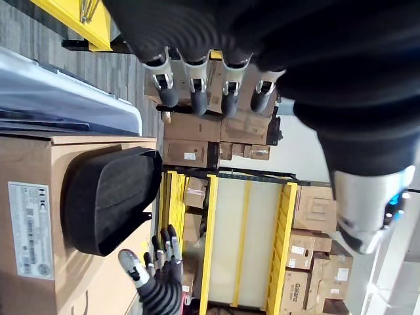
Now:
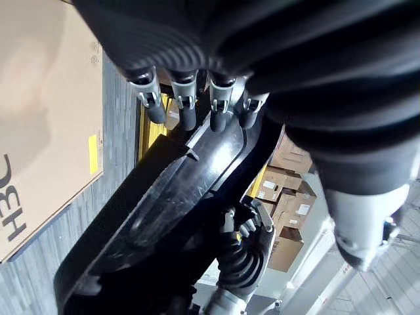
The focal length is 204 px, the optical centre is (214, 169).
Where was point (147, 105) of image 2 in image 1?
moved
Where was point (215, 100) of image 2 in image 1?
moved
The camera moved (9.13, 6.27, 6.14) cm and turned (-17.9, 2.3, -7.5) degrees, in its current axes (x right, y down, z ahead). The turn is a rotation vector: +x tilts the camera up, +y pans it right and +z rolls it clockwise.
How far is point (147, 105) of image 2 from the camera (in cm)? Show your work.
In image 1: it moved, so can't triangulate
Depth by eye ~ 13.6 cm
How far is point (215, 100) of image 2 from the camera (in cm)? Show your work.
In image 1: it moved, so can't triangulate
Depth by eye ~ 14.0 cm
